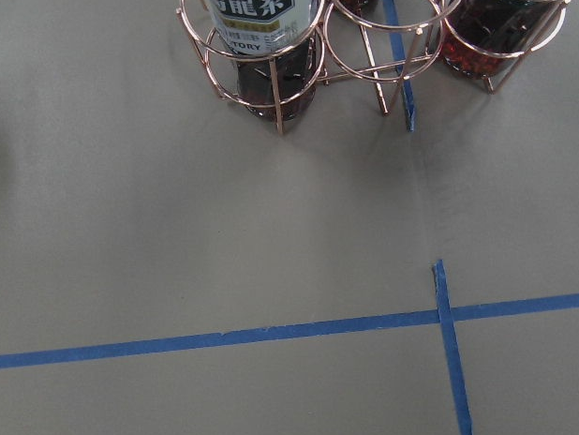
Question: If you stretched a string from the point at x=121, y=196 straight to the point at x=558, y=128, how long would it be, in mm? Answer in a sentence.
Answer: The direct distance between the point at x=121, y=196 and the point at x=558, y=128 works out to 358 millimeters.

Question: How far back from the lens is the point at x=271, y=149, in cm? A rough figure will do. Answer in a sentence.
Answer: The camera sees the point at x=271, y=149 at a depth of 36 centimeters.

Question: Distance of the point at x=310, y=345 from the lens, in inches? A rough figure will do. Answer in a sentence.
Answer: The depth of the point at x=310, y=345 is 13 inches.

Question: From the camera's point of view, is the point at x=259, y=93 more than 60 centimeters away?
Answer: no

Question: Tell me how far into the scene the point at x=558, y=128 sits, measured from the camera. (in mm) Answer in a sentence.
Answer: The point at x=558, y=128 is at a depth of 345 millimeters.

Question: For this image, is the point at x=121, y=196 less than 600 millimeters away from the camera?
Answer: yes

